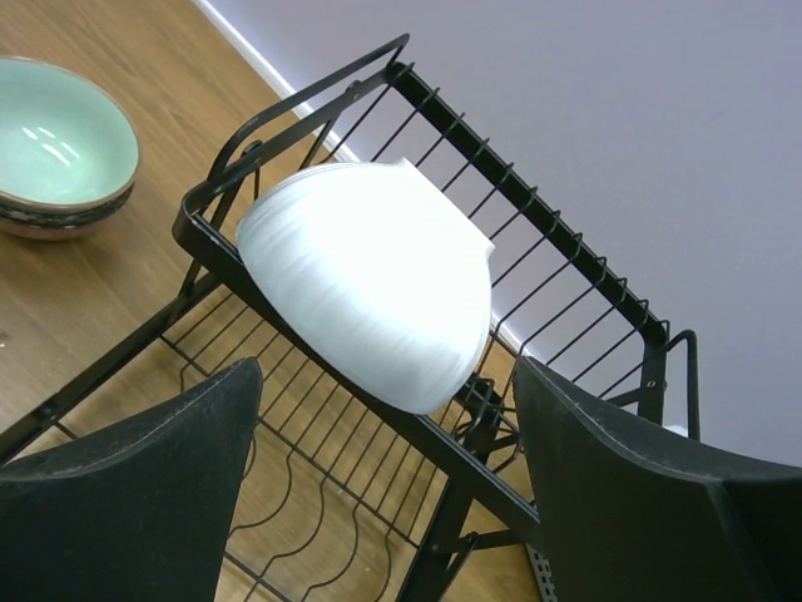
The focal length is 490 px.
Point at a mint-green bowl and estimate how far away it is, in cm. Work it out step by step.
Position in the image: (68, 141)
Edge pixels: (69, 72), (69, 237)
Apparent span = 237 − 72 = 165 px
True span ≈ 12.3 cm
Distance from the camera = focal length × true span / apparent span = 490 × 12.3 / 165 = 36.5 cm
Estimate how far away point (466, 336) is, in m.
0.188
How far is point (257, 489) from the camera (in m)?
0.388
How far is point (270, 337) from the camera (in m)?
0.453
